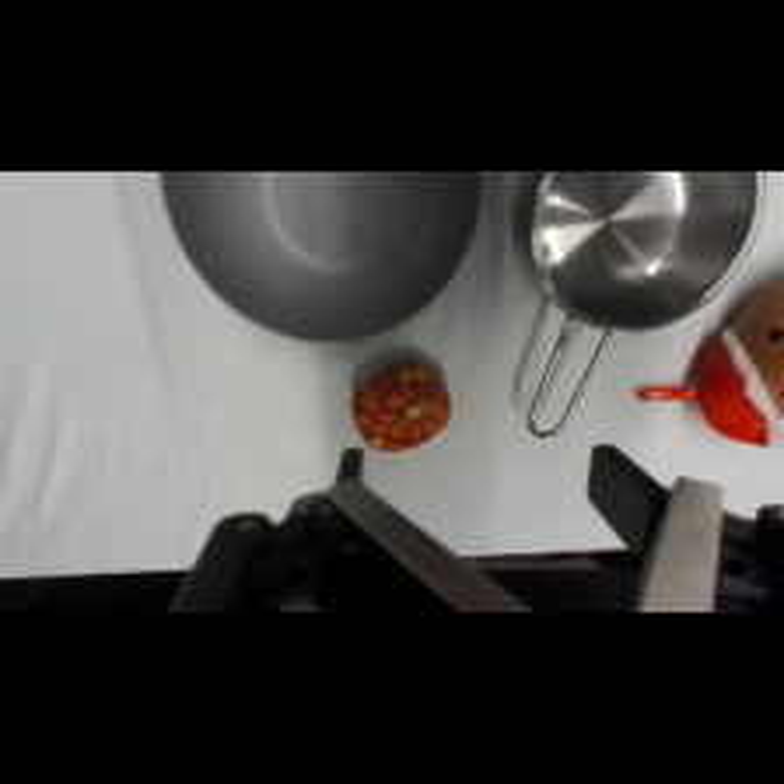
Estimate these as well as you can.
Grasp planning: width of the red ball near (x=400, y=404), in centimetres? 6.7
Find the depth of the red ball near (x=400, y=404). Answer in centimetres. 29.2
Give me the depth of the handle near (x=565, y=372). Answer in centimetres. 33.3
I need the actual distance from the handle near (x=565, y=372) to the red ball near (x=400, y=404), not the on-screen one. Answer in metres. 0.138
